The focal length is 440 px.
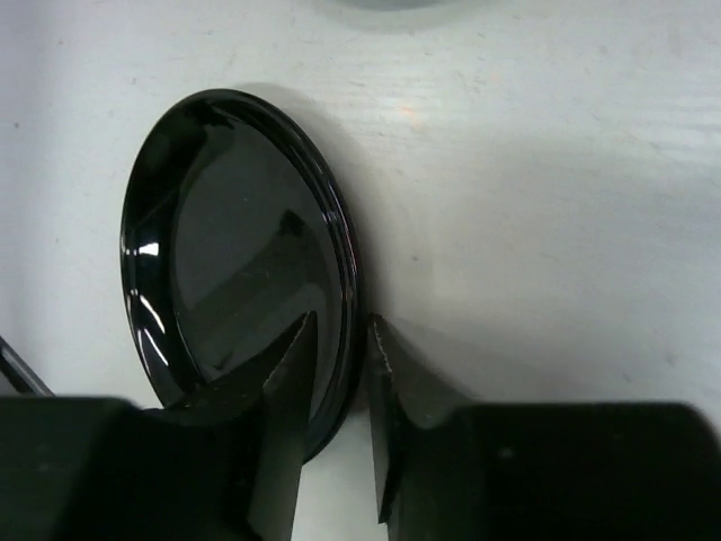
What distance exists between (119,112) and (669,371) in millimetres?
268

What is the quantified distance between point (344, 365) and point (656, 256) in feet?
0.293

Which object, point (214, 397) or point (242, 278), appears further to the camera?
point (242, 278)

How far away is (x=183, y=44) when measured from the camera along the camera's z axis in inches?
7.71

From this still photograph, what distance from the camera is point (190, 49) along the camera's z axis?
19.3 centimetres

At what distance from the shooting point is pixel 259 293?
0.174 metres

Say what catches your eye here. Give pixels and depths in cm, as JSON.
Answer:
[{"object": "glossy black plate", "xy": [227, 249], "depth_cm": 18.3}]

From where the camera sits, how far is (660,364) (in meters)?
0.101

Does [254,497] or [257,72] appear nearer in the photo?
[254,497]

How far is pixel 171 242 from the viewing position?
20.6 centimetres

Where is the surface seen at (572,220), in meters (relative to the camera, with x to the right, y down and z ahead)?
(0.053, -0.014, 0.109)

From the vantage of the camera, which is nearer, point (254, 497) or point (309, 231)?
point (254, 497)

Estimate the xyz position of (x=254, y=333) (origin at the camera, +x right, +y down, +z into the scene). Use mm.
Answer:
(-43, 23, 179)

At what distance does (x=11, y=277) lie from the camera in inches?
15.27

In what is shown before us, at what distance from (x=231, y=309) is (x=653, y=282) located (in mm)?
149

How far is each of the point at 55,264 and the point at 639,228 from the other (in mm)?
361

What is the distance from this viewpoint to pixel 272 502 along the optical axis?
8.3cm

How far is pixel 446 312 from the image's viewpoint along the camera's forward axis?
0.436 feet
